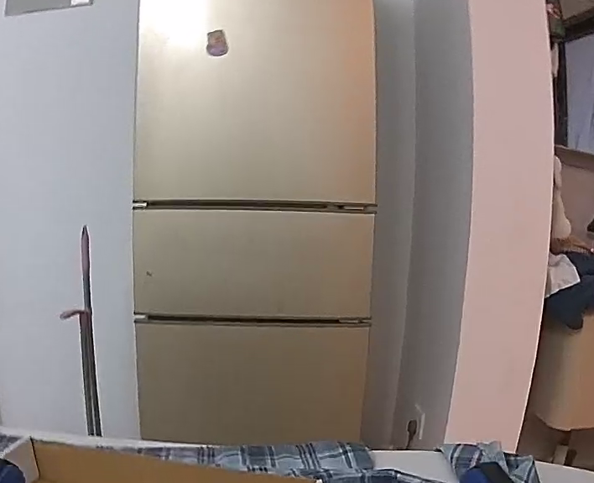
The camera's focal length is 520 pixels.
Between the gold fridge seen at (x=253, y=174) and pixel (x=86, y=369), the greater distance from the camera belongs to pixel (x=86, y=369).
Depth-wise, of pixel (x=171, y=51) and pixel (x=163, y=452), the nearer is pixel (x=163, y=452).
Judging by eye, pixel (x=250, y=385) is 44 inches from the camera.
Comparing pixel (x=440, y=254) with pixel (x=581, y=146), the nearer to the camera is pixel (x=440, y=254).
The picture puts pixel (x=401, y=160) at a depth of 65 inches.
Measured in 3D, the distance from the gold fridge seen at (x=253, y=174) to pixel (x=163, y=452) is 29 inches.
